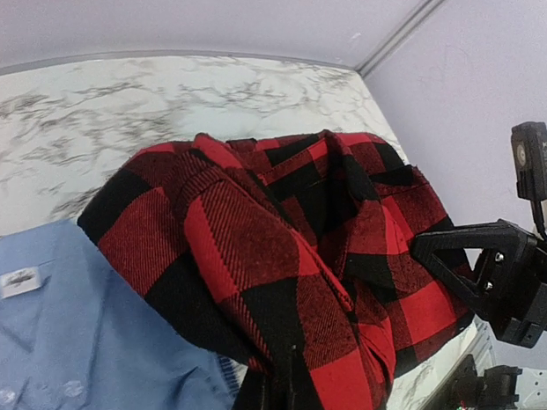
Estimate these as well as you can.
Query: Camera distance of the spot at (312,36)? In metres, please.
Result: 0.550
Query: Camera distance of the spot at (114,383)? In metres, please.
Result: 0.225
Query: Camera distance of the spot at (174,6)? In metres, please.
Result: 0.372
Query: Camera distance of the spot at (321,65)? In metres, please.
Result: 0.620
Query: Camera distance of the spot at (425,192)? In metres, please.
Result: 0.207
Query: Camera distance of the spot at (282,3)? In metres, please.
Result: 0.441
